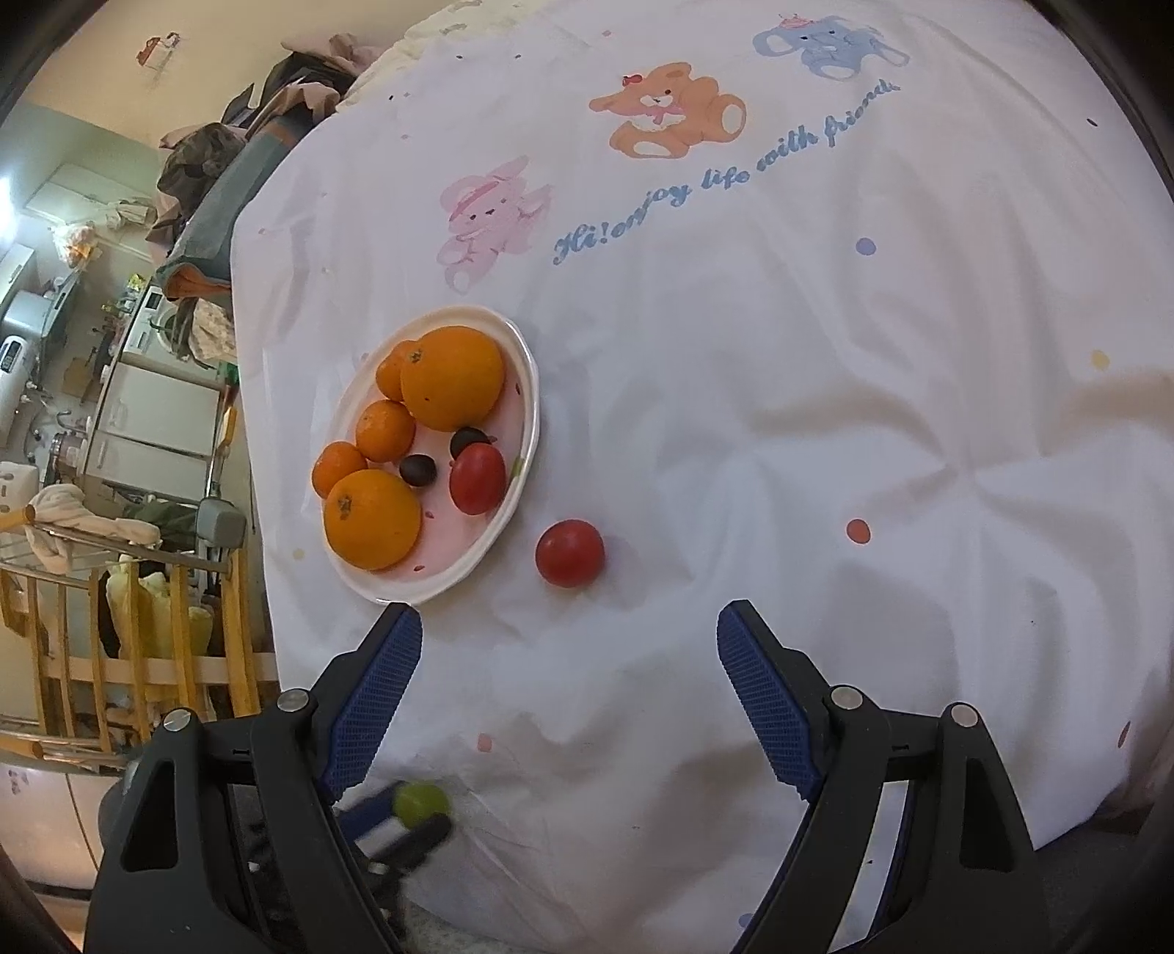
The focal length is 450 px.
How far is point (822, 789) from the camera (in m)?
0.051
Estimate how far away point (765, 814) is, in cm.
13.5
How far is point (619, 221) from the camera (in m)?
0.240
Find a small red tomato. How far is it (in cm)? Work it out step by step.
Pixel: (569, 555)
Endpoints: (535, 553), (604, 553)
Size in the image = 604 - 535 = 69 px
Real size ≈ 3.2 cm
Distance from the camera = focal length * real size / size in the image = 450 * 3.2 / 69 = 20.9 cm
